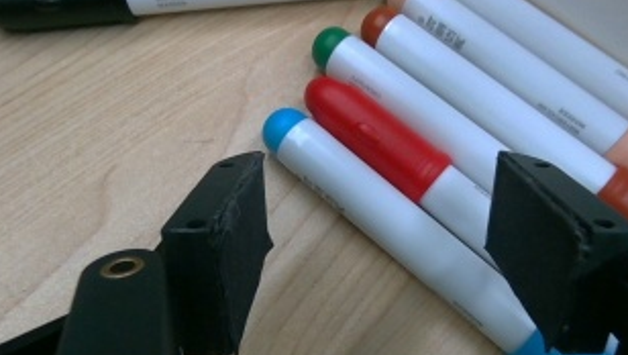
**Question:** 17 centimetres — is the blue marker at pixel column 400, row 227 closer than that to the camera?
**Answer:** Yep

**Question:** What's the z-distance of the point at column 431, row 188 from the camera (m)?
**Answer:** 0.12 metres

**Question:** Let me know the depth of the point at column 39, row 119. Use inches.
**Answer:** 6 inches

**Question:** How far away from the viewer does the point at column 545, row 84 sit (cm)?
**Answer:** 13 centimetres

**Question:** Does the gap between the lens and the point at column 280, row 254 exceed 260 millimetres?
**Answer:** Nope

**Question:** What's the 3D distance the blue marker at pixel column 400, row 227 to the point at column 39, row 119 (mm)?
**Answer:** 113 millimetres

